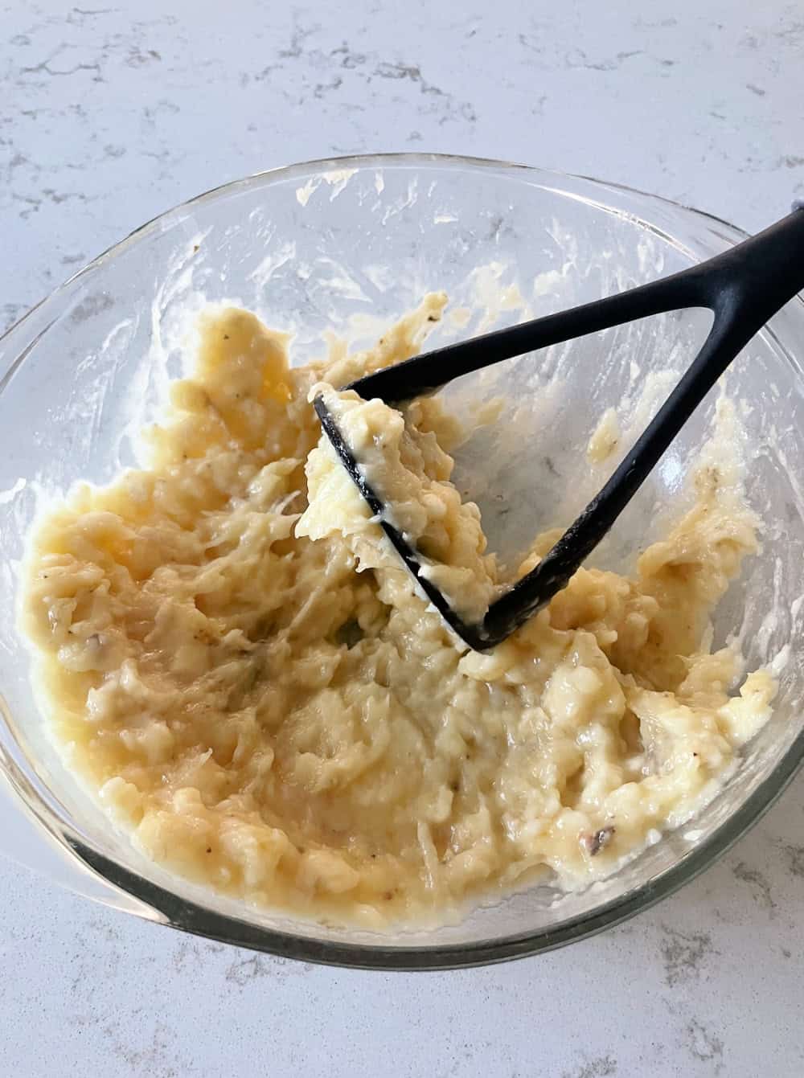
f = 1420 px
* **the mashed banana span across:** 17.0 cm.
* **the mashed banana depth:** 34.6 cm.
